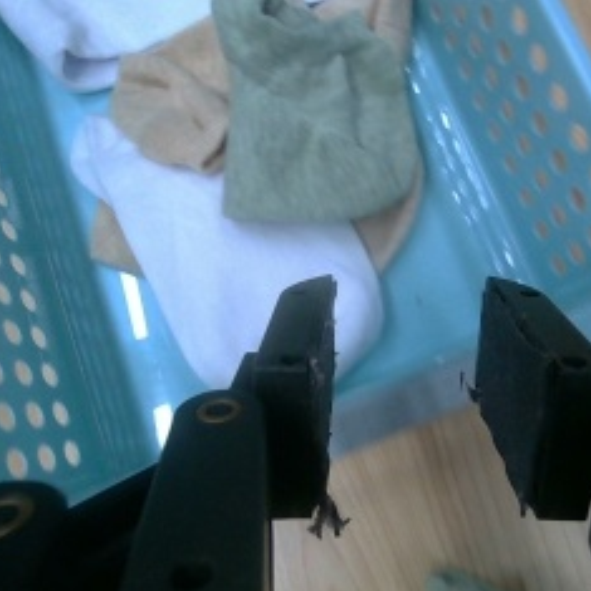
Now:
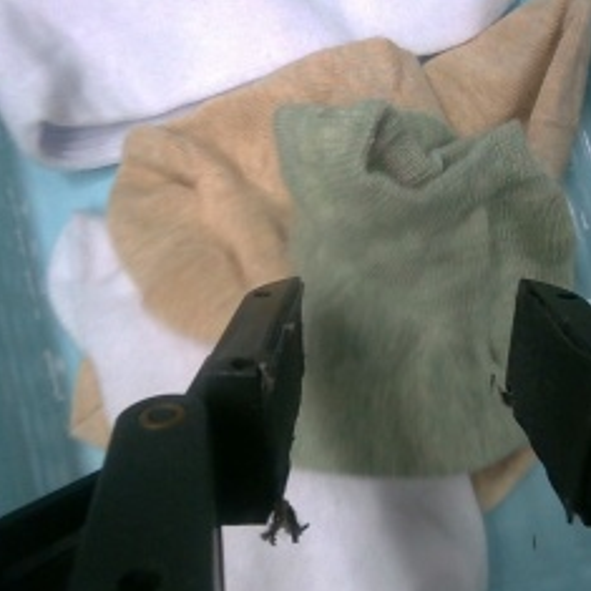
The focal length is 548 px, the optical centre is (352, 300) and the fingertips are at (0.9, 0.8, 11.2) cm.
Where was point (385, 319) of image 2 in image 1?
[288, 119]
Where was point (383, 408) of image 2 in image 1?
[293, 174]
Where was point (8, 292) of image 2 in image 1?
[41, 176]
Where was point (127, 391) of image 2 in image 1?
[130, 204]
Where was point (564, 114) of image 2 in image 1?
[396, 19]
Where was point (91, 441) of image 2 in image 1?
[106, 260]
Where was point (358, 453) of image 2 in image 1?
[280, 203]
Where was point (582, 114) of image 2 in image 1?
[417, 30]
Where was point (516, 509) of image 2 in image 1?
[403, 277]
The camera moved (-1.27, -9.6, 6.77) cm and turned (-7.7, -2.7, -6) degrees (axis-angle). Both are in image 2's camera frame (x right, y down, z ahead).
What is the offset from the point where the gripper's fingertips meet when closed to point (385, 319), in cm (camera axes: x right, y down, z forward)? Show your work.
Same point in image 1: (288, 119)
Lens distortion: small
With the camera's turn undone = (288, 119) rotated by (7.7, 2.7, 6) degrees = (335, 29)
Parallax in y = 29 - 319 = -290 px
Pixels from centre = 29 - 300 = -271 px
Depth = (focal length × move down - pixels from centre × move ahead) / parallax = (548 × (-9.6) - (-271) × 6.77) / (-290) = (-5260.8 - (-1834.67)) / (-290) = -3426.13 / (-290) = 11.8 cm
Right of the camera = (x - centre x) × depth / focal length = (385 - 352) × 11.8 / 548 = 0.7 cm
Down from the camera = (y - centre y) × depth / focal length = (319 - 300) × 11.8 / 548 = 0.4 cm
Offset = (right, down, depth) - fingertips = (0.7, 0.4, 11.8) - (0.9, 0.8, 11.2) = (-0.2, -0.4, 0.6) cm
Is that point where the fingertips would close? maybe
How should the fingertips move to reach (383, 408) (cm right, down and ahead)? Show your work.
Same point in image 1: (293, 174)
Lens distortion: small
With the camera's turn undone = (293, 174) rotated by (7.7, 2.7, 6) degrees = (335, 90)
Parallax in y = 90 - 408 = -318 px
Pixels from centre = 90 - 300 = -210 px
Depth = (focal length × move down - pixels from centre × move ahead) / parallax = (548 × (-9.6) - (-210) × 6.77) / (-318) = (-5260.8 - (-1421.7)) / (-318) = -3839.1 / (-318) = 12.1 cm
Right of the camera = (x - centre x) × depth / focal length = (383 - 352) × 12.1 / 548 = 0.7 cm
Down from the camera = (y - centre y) × depth / focal length = (408 - 300) × 12.1 / 548 = 2.4 cm
Offset = (right, down, depth) - fingertips = (0.7, 2.4, 12.1) - (0.9, 0.8, 11.2) = (-0.2, 1.6, 0.9) cm
Is that point where the fingertips would close? maybe
